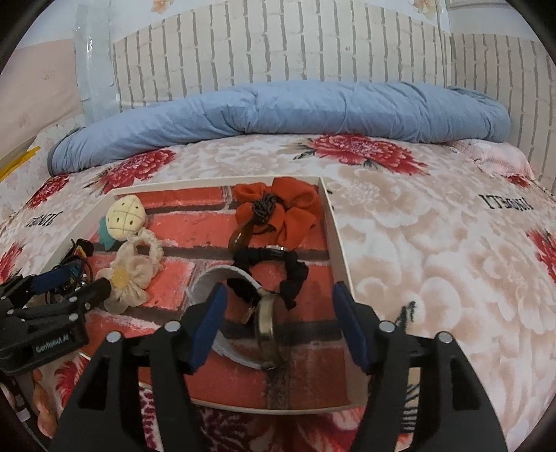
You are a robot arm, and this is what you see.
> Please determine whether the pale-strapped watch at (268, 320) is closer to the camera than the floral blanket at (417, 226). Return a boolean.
True
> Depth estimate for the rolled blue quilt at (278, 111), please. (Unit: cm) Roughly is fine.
About 51 cm
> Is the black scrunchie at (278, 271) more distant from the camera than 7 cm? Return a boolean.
True
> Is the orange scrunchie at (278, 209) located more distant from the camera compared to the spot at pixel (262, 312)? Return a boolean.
True
